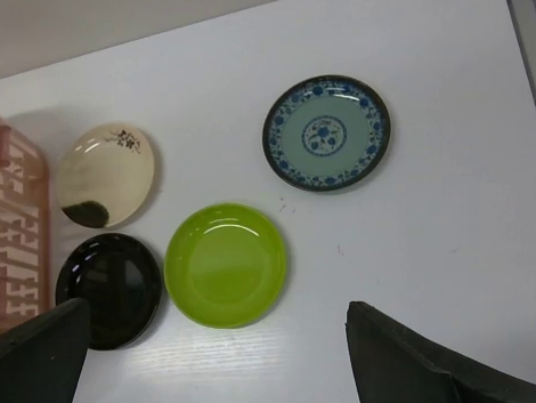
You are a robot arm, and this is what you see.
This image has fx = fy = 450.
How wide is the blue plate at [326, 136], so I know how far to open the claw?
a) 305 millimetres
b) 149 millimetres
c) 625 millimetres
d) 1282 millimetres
b)
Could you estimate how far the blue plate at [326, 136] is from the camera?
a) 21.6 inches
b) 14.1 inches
a)
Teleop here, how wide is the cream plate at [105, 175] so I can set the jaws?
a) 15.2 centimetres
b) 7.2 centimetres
a)
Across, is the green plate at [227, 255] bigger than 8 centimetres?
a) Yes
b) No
a)
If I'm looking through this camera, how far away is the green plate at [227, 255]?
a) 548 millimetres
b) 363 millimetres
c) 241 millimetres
a)
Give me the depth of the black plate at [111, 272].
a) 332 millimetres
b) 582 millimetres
b)
